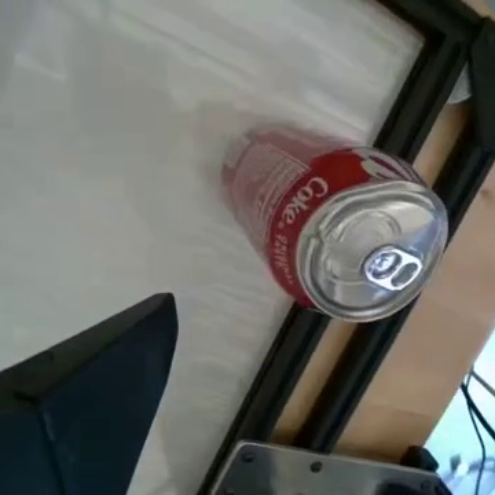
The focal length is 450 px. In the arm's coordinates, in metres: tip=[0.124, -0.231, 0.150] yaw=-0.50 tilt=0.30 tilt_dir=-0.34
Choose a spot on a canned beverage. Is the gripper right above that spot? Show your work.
Canned beverage: at (341, 213)
Where the gripper would land: (293, 266)
Offset right in the picture ≈ 0.014 m
Offset up in the picture ≈ 0.018 m
Picture right, in the arm's axes = (cos(yaw), sin(yaw)) = (cos(-0.50), sin(-0.50)) = (0.878, -0.479)
Picture up, in the arm's axes = (-sin(yaw), cos(yaw)) = (0.479, 0.878)
Move = offset right * picture right + offset up * picture up = 0.014 * (0.878, -0.479) + 0.018 * (0.479, 0.878) = (0.021, 0.009) m
Goal = tip + move = (0.124, -0.231) + (0.021, 0.009) = (0.145, -0.222) m
Distance to move = sqrt(0.021^2 + 0.009^2) = 0.023 m
Lined up (within 0.02 m)? 0.023 >= 0.02, so no
